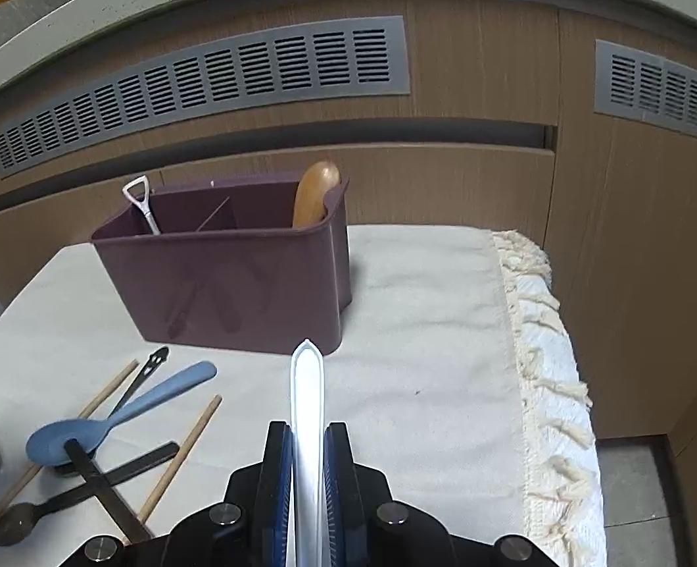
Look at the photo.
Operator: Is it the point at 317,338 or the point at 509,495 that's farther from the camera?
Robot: the point at 317,338
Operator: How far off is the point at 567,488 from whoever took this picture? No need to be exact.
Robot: approximately 174mm
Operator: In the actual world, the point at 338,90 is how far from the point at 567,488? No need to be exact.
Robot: approximately 368mm
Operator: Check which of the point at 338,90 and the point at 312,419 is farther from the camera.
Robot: the point at 338,90
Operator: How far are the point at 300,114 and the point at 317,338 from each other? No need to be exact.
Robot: approximately 234mm
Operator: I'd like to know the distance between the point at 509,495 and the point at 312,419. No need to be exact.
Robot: approximately 137mm
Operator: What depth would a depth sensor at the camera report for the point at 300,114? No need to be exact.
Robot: approximately 380mm
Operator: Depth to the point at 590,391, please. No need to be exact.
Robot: approximately 550mm
